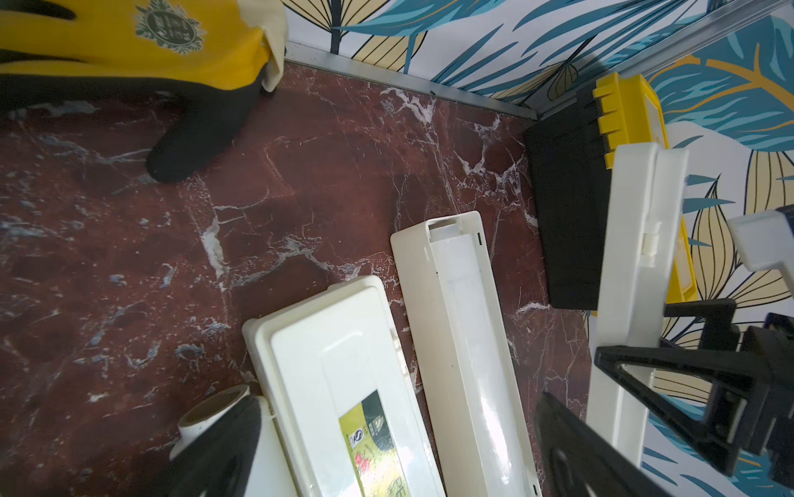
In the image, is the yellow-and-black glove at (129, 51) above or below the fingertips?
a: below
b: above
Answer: b
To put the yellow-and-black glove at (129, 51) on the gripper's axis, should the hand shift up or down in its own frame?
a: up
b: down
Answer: a
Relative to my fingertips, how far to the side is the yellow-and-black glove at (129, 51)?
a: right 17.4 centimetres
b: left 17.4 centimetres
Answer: b
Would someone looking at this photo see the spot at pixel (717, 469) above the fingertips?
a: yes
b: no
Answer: b
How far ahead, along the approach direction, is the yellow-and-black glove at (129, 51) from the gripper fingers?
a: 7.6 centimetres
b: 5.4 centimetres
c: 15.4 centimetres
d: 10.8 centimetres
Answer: c
